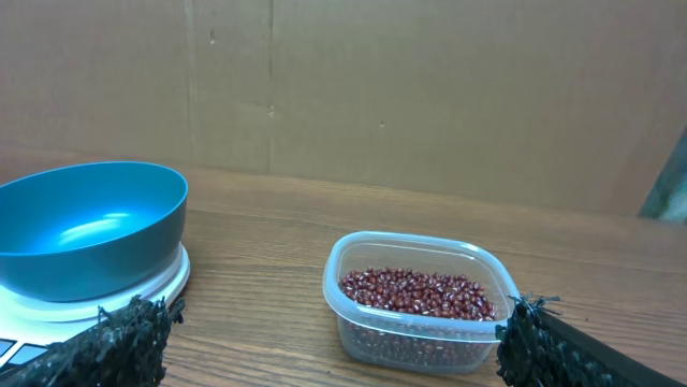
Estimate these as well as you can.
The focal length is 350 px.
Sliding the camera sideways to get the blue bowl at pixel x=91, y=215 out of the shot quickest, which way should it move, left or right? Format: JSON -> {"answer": "right"}
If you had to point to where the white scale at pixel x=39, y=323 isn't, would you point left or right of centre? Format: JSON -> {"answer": "right"}
